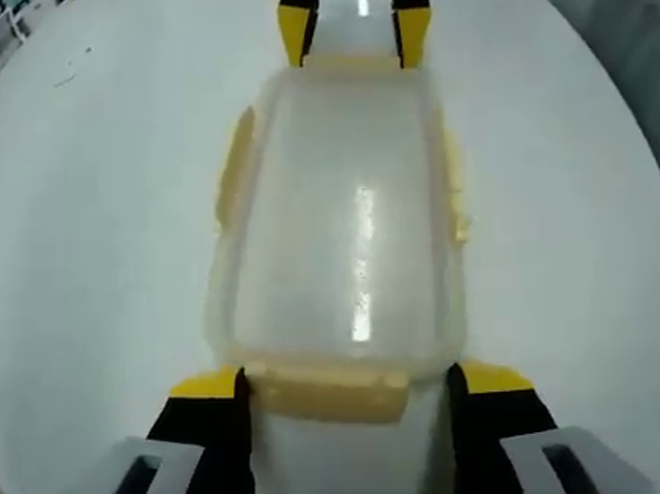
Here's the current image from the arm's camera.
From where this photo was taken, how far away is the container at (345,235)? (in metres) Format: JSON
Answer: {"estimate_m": 0.149}
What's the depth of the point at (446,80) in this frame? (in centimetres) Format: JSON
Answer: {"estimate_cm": 18.2}
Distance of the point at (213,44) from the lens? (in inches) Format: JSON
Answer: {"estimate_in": 8.6}
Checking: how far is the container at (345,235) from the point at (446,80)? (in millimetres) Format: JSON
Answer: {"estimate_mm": 130}
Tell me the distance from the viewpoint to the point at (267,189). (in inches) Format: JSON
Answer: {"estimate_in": 6.3}
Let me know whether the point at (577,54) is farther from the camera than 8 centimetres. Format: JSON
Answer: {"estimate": true}
